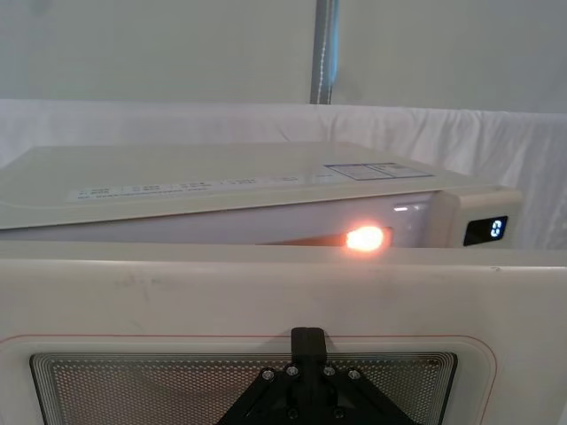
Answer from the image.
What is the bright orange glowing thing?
A light, switched on
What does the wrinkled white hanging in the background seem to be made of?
Fabric
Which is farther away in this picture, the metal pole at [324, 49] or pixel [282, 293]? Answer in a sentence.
The metal pole at [324, 49] is farther.
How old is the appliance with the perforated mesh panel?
Can't tell from the photo
